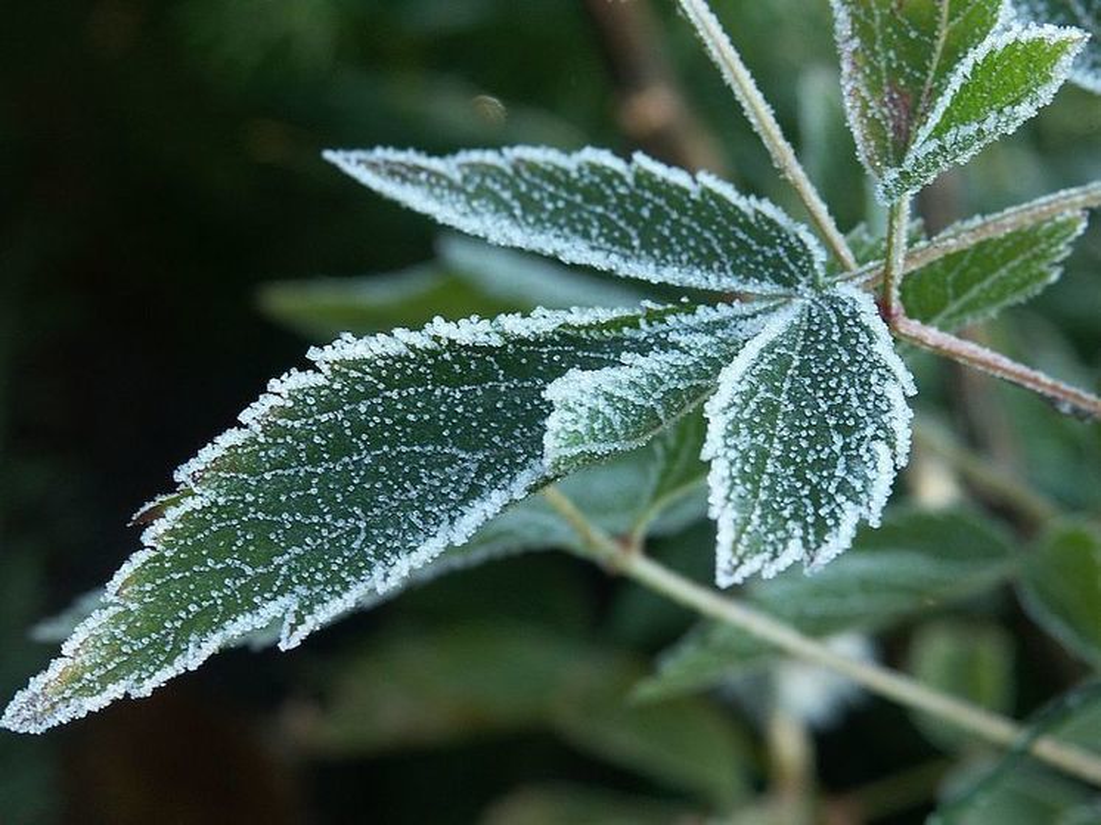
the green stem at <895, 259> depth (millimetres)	226
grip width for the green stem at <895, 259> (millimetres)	2
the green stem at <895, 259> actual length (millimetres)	14
